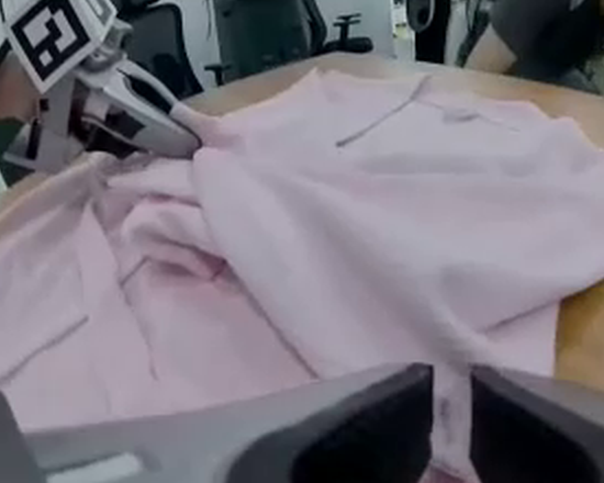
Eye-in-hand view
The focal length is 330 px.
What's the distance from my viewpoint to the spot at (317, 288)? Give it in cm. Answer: 17.3 centimetres or so.
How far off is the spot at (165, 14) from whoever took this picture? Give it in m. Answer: Estimated at 1.759 metres.
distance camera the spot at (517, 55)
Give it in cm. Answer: 53.7 centimetres or so.
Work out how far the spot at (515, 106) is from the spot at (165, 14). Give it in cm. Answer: Roughly 212.8 centimetres in a straight line.
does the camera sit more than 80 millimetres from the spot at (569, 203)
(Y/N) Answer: Y
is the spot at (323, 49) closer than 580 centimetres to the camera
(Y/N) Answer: Y
